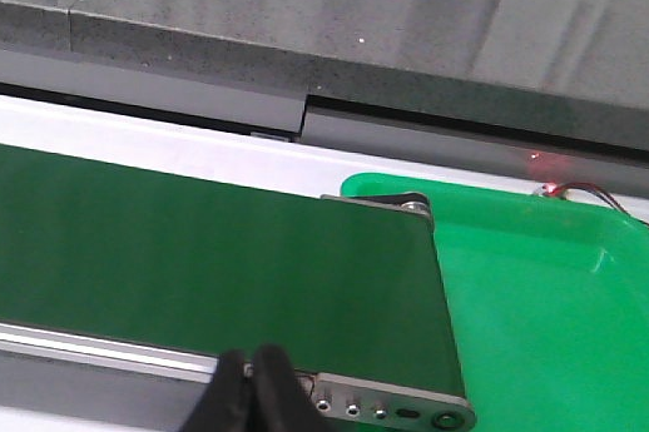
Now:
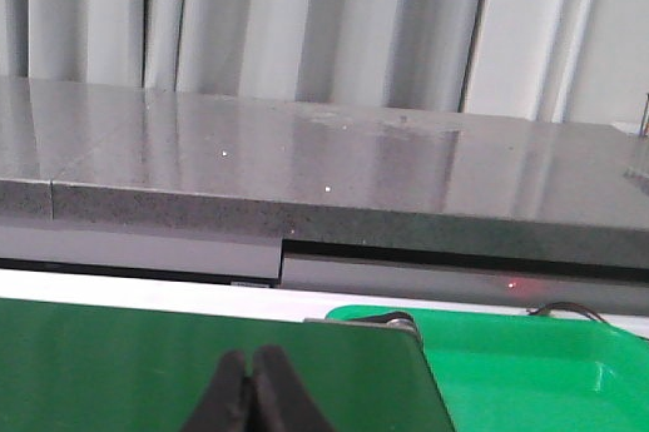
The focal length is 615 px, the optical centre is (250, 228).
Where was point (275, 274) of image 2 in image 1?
[295, 128]
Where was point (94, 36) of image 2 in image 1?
out of view
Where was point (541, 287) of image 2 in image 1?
[564, 161]
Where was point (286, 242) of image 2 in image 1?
[311, 97]
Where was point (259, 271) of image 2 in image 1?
[280, 123]
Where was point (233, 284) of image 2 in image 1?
[253, 135]
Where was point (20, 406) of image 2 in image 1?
[47, 268]
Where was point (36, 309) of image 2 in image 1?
[59, 163]
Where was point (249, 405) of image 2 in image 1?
on the gripper
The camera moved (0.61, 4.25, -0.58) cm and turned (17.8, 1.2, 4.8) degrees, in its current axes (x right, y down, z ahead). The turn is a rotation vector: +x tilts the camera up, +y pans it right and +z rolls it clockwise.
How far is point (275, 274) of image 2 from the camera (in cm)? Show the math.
In image 1: (295, 128)
Lens distortion: small
With the camera's turn undone = (295, 128) rotated by (-17.8, -1.2, -4.8) degrees = (281, 318)
Parallax in y = 318 - 274 = 44 px
Pixels from centre = 318 - 228 = 90 px
Depth = (focal length · move down - pixels from centre · move ahead) / parallax = (615 · 4.25 - 90 · (-0.58)) / 44 = (2613.75 - (-52.2)) / 44 = 2665.95 / 44 = 60.6 cm
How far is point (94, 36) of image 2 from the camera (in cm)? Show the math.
In image 1: out of view, so can't triangulate
Depth ≈ 110.6 cm
